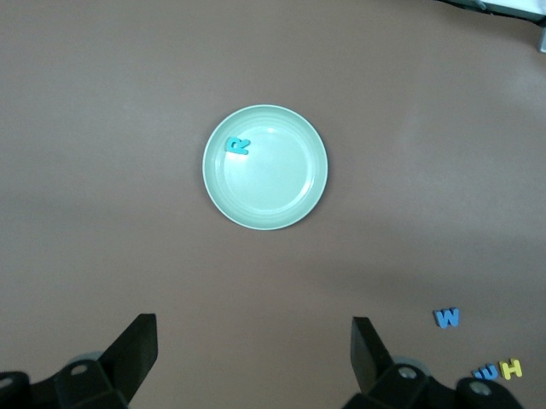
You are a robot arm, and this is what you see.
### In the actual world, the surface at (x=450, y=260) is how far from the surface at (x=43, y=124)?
Approx. 72.9 cm

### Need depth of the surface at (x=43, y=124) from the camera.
Approx. 55.1 cm

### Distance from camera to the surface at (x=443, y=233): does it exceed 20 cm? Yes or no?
Yes

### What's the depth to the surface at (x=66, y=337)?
Approx. 58.5 cm

